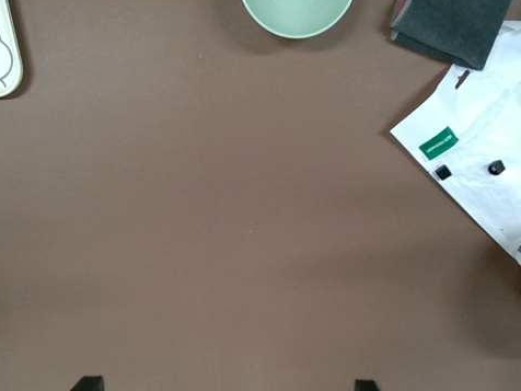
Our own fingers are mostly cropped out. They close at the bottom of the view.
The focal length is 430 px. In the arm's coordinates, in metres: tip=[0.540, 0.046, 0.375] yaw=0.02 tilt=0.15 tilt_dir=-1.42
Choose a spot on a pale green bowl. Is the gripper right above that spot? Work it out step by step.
Pale green bowl: pixel (296, 3)
Spot straight below the gripper: (243, 204)
Gap right in the picture ≈ 0.060 m
Gap up in the picture ≈ 0.223 m
Picture right, in the arm's axes = (cos(yaw), sin(yaw)) = (cos(0.02), sin(0.02)) = (1.000, 0.020)
Picture up, in the arm's axes = (-sin(yaw), cos(yaw)) = (-0.020, 1.000)
Move = gap right * picture right + gap up * picture up = 0.060 * (1.000, 0.020) + 0.223 * (-0.020, 1.000) = (0.056, 0.224) m
New position = tip + move = (0.540, 0.046) + (0.056, 0.224) = (0.596, 0.270) m
Distance to move = sqrt(0.056^2 + 0.224^2) = 0.231 m
Lined up (within 0.02 m)? 0.231 >= 0.02, so no
